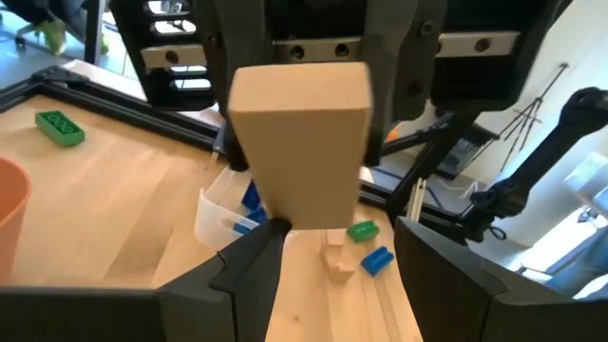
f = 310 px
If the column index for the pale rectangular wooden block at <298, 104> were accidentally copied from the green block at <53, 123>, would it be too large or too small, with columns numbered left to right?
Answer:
Too small.
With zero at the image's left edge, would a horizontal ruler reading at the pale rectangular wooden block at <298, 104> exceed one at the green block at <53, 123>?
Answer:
Yes.
